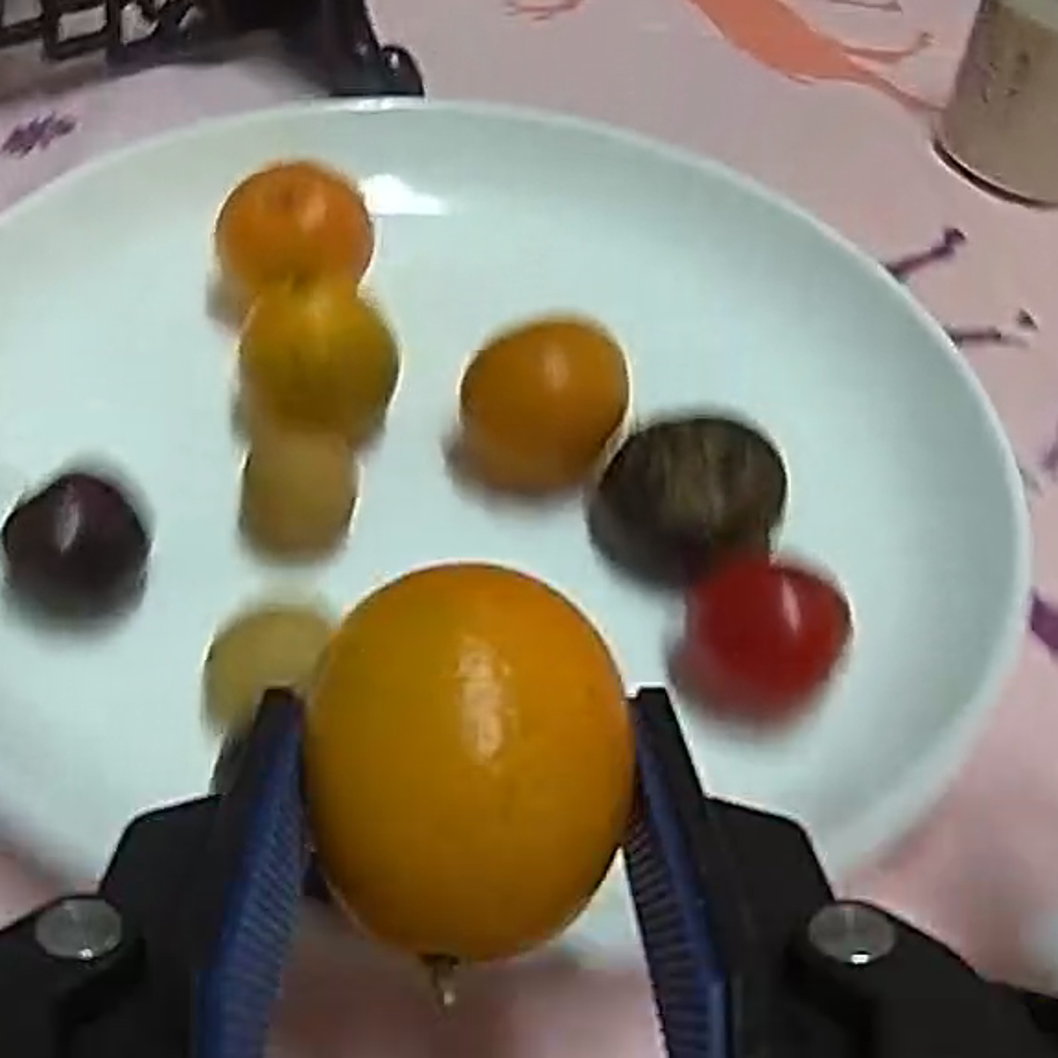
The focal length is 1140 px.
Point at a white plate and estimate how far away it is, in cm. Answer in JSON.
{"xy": [65, 345], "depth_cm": 26.9}
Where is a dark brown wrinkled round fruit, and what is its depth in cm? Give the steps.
Location: (690, 494)
Opposite edges: (596, 540), (776, 452)
Span in the image = √((776 − 596)² + (540 − 452)²) = 200 px
True span ≈ 4.3 cm
Distance from the camera = focal length × true span / span in the image = 1140 × 4.3 / 200 = 24.5 cm
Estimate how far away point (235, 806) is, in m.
0.098
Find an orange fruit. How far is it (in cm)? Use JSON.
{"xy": [463, 719], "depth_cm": 9.9}
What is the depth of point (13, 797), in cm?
15.8
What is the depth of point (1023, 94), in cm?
37.9
